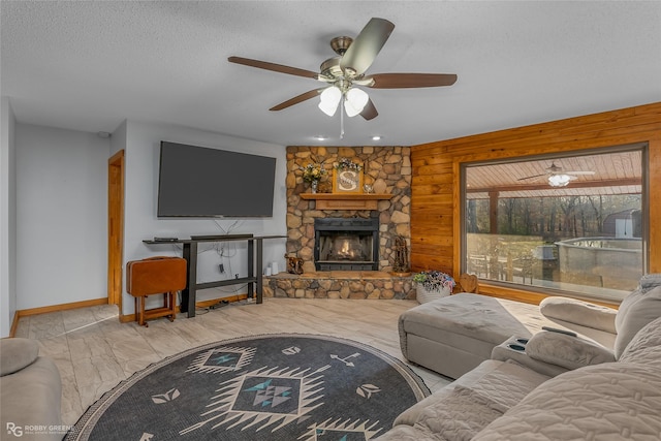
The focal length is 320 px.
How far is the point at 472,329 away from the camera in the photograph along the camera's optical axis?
229cm

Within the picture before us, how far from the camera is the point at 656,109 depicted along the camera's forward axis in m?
3.08

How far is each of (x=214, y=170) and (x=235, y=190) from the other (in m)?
0.39

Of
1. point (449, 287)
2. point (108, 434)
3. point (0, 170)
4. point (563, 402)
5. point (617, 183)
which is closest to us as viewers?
point (563, 402)

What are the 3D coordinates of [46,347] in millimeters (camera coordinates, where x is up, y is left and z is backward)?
(-1167, 2605, -2975)

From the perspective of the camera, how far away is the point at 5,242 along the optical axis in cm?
292

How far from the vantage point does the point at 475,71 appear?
2396 millimetres

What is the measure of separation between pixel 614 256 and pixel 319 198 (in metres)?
3.66

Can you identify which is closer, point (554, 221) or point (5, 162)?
point (5, 162)

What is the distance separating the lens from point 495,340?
2174 mm

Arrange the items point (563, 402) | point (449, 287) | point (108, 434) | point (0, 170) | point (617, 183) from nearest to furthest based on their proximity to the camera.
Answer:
point (563, 402)
point (108, 434)
point (0, 170)
point (617, 183)
point (449, 287)

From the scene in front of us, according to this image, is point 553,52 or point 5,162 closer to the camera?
point 553,52

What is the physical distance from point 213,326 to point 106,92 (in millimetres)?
2494

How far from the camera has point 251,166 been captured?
454 cm

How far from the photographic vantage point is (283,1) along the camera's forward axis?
1615 mm

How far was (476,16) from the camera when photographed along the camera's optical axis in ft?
5.67

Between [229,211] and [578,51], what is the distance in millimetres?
3899

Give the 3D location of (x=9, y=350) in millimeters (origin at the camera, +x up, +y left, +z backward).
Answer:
(-612, 1509, -1523)

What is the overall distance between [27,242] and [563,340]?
531cm

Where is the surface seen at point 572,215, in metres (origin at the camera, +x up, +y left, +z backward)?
(0.06, -2.81, -3.75)

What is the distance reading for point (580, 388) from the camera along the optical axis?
0.46 meters

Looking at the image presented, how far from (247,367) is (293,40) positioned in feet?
7.86

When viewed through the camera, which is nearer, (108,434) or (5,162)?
(108,434)
